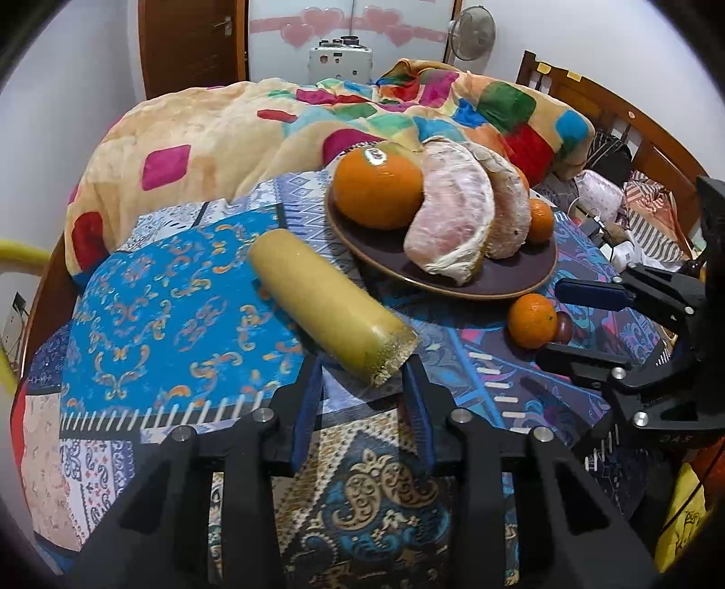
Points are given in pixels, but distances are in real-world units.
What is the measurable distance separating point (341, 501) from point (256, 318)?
11.0cm

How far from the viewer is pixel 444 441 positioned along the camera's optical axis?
69mm

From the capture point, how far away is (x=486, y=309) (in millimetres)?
169

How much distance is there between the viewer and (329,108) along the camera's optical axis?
1.809 feet

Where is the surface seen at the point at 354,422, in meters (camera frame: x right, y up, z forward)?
(-0.004, -0.062, 0.122)

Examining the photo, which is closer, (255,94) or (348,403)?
(348,403)

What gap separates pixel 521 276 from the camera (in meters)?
0.171

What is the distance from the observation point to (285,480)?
0.101m

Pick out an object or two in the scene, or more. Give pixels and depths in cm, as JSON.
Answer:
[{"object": "colourful blanket", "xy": [254, 136], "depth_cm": 37.7}, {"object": "brown plate", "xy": [521, 281], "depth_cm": 16.6}, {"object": "patterned quilt", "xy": [172, 326], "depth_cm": 14.6}]

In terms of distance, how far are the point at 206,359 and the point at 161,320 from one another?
0.165ft

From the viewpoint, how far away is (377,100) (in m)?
0.760

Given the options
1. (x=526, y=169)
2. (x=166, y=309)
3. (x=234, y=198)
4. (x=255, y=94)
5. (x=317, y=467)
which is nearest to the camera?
(x=317, y=467)

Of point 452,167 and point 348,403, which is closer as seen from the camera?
point 348,403

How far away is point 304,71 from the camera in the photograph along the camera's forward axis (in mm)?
1379

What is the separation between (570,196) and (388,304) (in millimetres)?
757

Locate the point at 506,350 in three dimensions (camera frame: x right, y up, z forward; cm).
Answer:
(8.6, -3.5, 15.0)

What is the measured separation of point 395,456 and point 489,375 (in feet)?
0.225

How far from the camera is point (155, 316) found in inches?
5.87
